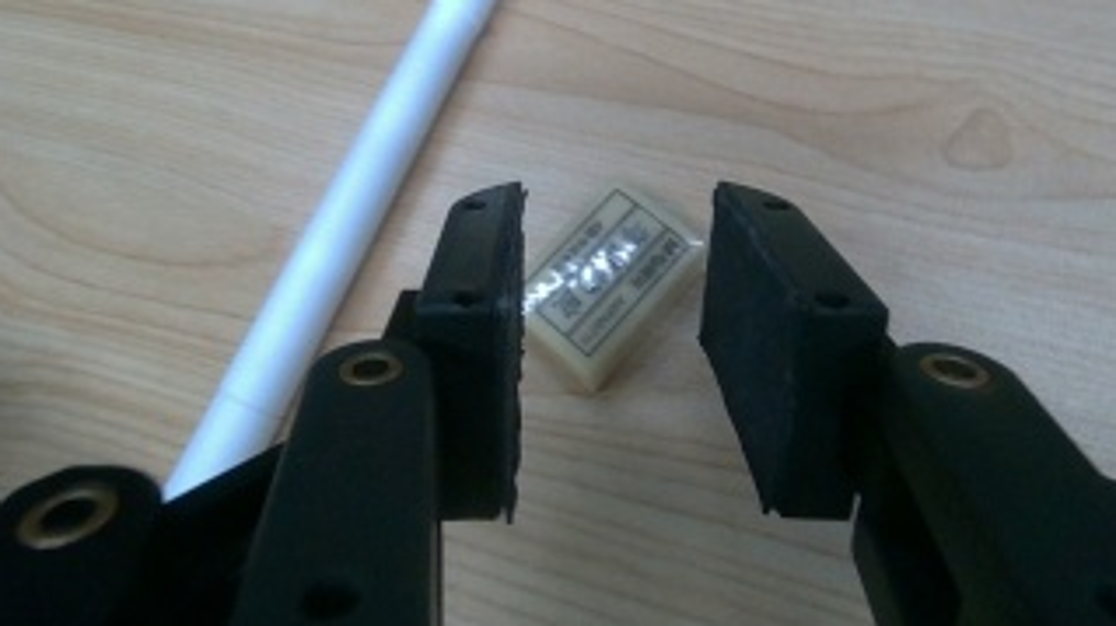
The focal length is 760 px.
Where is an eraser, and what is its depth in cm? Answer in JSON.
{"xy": [613, 285], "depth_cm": 13.3}
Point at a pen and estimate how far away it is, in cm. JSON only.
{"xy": [379, 166], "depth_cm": 15.3}
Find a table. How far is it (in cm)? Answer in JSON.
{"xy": [939, 8], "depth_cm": 16.2}
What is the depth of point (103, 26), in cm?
19.5
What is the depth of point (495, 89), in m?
0.169
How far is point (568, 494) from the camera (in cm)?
13.1
